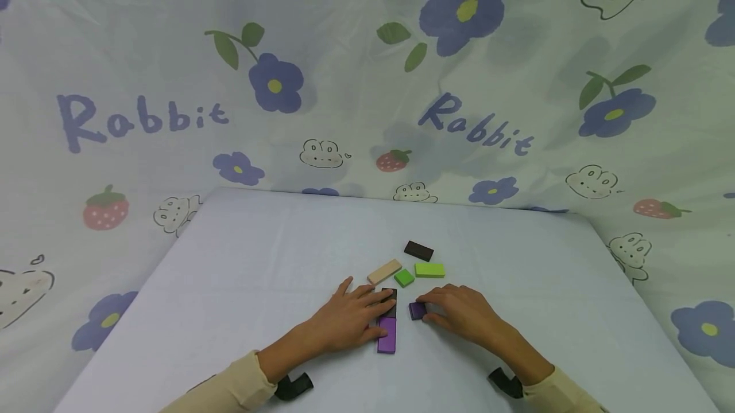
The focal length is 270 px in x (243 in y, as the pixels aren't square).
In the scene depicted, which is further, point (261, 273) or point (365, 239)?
point (365, 239)

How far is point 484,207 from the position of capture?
0.732 m

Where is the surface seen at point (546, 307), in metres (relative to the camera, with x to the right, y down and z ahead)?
(0.333, 0.226, 0.535)

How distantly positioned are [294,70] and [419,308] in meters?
0.505

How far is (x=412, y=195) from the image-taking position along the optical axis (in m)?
0.701

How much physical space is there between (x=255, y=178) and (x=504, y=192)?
63.0 cm

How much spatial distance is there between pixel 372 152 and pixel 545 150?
0.365 metres

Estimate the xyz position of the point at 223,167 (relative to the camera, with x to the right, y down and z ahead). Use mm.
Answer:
(-373, -103, 639)

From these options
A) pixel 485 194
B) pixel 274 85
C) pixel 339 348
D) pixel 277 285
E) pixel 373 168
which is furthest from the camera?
pixel 485 194

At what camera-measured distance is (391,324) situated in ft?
1.551

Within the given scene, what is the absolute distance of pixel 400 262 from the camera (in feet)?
1.874

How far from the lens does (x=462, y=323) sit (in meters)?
0.410

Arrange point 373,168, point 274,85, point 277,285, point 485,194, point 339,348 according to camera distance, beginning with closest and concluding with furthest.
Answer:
1. point 339,348
2. point 274,85
3. point 277,285
4. point 373,168
5. point 485,194

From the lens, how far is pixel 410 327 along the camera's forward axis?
19.15 inches

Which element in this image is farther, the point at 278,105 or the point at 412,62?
the point at 278,105

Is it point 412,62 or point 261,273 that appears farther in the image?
point 261,273

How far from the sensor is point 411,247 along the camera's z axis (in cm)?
60.2

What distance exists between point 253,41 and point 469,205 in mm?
612

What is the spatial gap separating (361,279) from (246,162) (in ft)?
1.306

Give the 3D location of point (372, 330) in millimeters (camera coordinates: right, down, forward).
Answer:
(-11, 225, 434)

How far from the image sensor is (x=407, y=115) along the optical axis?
49.9 centimetres

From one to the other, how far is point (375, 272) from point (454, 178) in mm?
310

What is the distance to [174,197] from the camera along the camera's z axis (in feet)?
1.859
